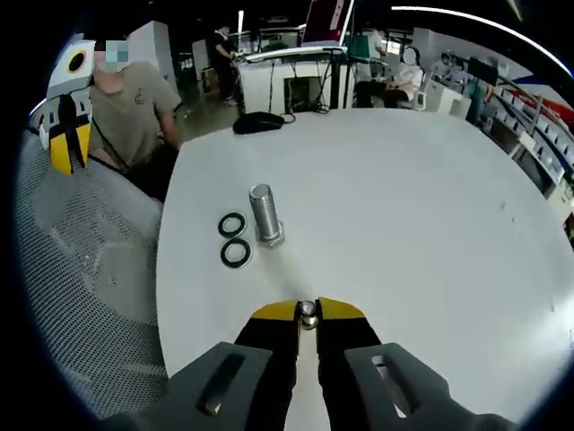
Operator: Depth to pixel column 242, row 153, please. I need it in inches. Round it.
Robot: 13 inches
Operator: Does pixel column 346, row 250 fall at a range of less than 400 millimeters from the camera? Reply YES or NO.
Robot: YES
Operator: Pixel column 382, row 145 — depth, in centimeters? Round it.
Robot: 33 centimeters
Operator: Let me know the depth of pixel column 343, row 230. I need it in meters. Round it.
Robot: 0.21 meters
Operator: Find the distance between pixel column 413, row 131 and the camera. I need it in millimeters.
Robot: 398 millimeters
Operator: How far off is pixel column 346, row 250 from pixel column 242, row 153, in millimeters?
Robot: 250 millimeters
